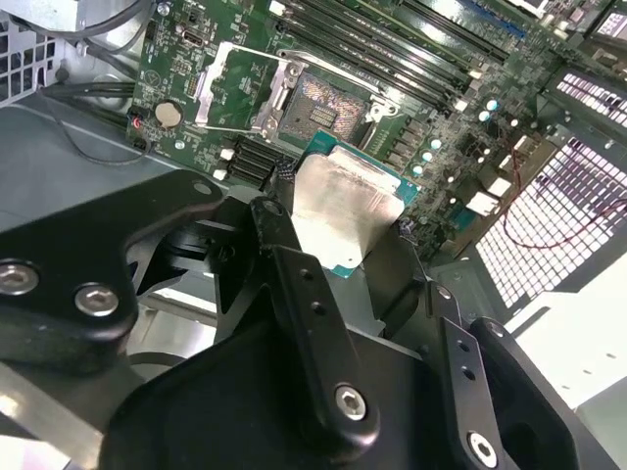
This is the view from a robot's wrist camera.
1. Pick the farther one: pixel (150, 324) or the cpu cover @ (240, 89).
pixel (150, 324)
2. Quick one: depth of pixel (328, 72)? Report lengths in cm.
28.8 cm
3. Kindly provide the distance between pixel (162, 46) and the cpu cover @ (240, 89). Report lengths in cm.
6.3 cm
